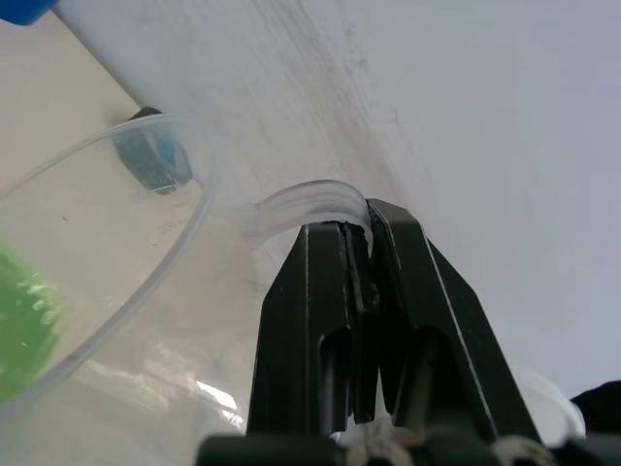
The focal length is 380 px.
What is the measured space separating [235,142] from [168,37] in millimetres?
181

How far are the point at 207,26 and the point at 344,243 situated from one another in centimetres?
58.3

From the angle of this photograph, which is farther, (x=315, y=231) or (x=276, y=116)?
(x=276, y=116)

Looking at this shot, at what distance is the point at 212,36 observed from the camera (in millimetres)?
558

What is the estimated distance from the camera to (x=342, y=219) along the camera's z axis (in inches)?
3.27

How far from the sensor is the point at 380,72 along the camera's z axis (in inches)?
23.45

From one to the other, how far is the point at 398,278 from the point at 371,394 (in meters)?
0.022

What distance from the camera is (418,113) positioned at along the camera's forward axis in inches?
24.43

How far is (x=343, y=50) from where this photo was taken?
1.898ft

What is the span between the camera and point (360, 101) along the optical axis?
24.44 inches

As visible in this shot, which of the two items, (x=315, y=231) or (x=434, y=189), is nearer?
(x=315, y=231)

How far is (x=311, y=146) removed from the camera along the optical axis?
65.8 centimetres

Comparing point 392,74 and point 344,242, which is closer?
point 344,242

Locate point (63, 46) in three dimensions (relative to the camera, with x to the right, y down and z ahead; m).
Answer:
(-0.318, -0.235, 0.485)

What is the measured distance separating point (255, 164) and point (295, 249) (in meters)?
0.616

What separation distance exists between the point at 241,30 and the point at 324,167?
25.3 centimetres

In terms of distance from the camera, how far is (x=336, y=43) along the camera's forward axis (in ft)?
1.876

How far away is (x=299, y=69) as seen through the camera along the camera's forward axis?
0.591 meters

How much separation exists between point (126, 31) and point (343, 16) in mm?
317

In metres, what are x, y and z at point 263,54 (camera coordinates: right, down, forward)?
(-0.072, -0.263, 0.576)

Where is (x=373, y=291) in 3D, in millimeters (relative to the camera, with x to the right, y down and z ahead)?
(11, 11, 67)
